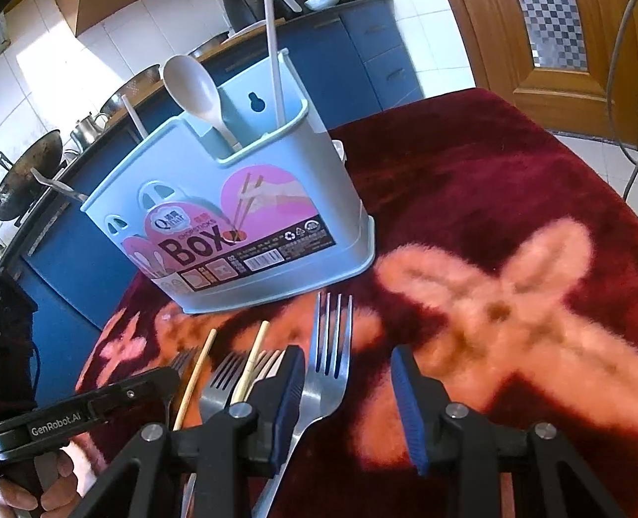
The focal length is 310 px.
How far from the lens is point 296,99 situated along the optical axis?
16.4 centimetres

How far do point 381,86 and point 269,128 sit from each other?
1169 mm

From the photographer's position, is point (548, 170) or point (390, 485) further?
point (548, 170)

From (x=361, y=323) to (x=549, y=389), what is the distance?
0.103 meters

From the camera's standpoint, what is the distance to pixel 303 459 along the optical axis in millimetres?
119

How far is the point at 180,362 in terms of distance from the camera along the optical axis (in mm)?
213

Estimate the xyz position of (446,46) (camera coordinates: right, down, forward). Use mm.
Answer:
(558, -1005, 1072)

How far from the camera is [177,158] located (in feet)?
0.479

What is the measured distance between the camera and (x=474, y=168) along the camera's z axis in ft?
0.716

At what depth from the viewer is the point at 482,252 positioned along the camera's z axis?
6.35 inches

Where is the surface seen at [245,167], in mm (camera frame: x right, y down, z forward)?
(-39, -48, 151)

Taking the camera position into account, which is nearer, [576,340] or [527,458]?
[527,458]

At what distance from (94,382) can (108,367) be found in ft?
0.094

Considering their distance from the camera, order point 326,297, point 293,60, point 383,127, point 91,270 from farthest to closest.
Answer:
point 293,60 > point 91,270 > point 383,127 > point 326,297

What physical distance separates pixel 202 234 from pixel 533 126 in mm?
307

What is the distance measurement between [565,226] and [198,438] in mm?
211

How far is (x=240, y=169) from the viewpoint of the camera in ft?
0.498

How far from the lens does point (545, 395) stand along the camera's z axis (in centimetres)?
8.7

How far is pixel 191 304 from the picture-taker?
0.812 ft

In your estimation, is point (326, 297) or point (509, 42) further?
point (509, 42)

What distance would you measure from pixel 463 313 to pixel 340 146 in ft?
0.832

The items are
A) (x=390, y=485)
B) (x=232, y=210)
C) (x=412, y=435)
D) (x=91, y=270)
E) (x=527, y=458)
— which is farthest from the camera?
(x=91, y=270)

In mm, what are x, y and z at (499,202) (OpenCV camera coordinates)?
(123, -41, 181)
